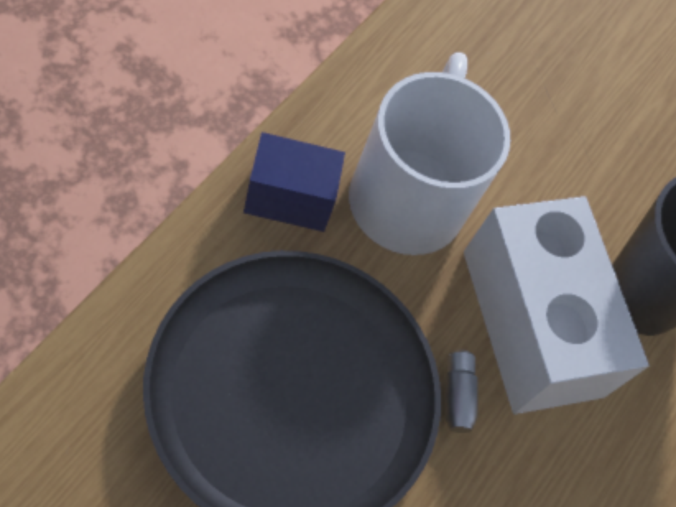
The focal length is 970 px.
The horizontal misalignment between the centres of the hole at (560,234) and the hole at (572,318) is 4.8 cm.
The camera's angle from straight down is 28°.
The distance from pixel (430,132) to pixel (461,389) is 15.0 cm.
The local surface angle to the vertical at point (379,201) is 0°.
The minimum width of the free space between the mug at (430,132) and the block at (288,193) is 0.9 cm.
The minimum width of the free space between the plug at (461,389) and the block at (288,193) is 9.8 cm.
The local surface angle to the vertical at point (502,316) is 0°.
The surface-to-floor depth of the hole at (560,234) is 2.4 cm.
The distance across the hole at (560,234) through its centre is 2.7 cm.
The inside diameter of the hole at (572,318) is 2.7 cm.
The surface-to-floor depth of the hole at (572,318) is 1.4 cm.
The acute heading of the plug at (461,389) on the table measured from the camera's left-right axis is 86°.
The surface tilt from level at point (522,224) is 0°.
